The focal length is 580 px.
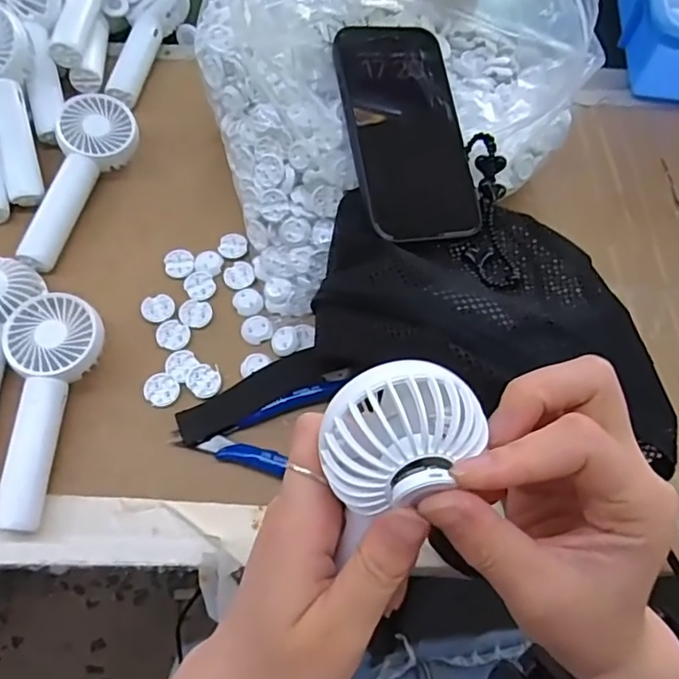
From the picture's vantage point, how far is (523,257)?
1.156 feet

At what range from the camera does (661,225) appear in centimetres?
46.3

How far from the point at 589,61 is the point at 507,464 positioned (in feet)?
1.035

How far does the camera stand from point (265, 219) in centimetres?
39.5

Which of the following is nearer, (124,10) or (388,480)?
(388,480)

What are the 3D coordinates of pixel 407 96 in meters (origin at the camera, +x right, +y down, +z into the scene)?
(0.044, -0.156, 0.373)

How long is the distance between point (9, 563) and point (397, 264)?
0.280 metres

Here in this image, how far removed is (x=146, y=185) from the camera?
450 millimetres

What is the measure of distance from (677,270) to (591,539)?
13.00 inches

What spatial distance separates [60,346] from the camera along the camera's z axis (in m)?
0.362

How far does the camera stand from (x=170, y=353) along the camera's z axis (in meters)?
0.392

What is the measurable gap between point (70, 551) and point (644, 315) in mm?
417

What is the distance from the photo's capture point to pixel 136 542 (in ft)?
1.125

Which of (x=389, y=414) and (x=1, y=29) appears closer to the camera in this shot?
(x=389, y=414)

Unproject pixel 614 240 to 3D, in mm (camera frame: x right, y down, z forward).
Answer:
(216, -78, 455)

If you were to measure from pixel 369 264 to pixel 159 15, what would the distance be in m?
0.342

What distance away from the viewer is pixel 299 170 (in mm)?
379

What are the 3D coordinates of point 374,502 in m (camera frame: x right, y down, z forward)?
(0.011, 0.054, 0.191)

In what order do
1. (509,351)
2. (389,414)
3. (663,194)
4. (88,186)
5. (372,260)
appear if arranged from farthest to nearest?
(663,194) > (88,186) > (372,260) > (509,351) > (389,414)

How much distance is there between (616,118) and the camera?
49.8cm

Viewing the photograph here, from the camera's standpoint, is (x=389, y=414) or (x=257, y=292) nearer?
(x=389, y=414)

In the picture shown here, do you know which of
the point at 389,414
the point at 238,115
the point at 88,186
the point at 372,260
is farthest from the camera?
the point at 88,186

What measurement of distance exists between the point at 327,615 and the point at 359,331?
16.5cm
